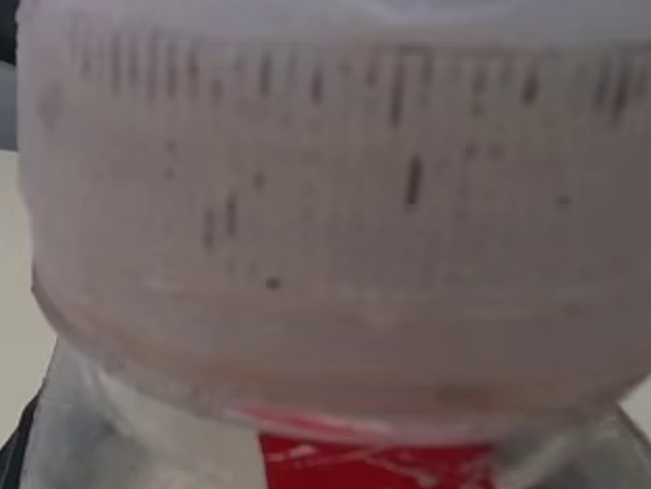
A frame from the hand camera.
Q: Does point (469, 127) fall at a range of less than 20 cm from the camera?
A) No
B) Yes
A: B)
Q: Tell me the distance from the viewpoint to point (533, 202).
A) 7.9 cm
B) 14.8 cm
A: A)
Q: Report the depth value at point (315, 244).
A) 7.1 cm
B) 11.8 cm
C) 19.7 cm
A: A)
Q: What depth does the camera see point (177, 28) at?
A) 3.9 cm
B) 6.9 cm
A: B)
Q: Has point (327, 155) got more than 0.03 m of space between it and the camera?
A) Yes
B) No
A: A)
